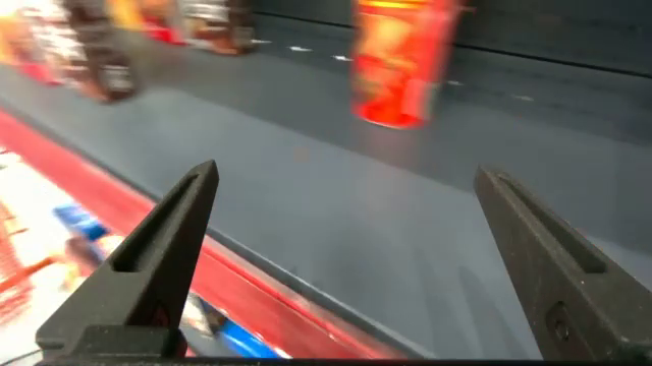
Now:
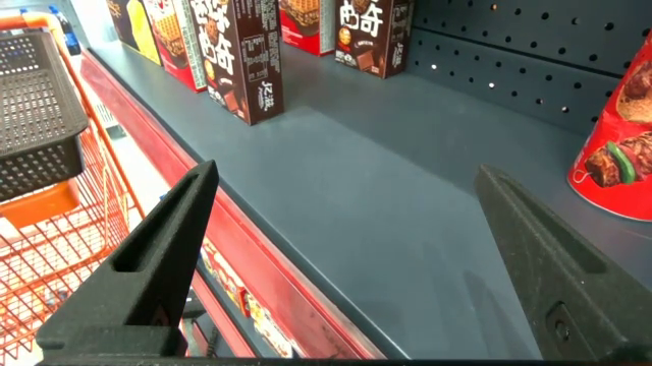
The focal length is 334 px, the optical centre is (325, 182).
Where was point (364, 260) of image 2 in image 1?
hidden
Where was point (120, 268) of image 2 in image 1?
on the gripper
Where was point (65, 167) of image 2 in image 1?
out of view
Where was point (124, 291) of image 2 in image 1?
on the gripper
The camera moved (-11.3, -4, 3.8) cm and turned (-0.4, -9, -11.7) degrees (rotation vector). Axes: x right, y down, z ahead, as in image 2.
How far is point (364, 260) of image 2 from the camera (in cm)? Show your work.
Match in image 1: hidden, so can't triangulate
Depth by eye ≈ 23.9 cm
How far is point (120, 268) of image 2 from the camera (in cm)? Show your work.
Match in image 1: it moves with the camera, so can't triangulate
Depth by eye ≈ 7.9 cm
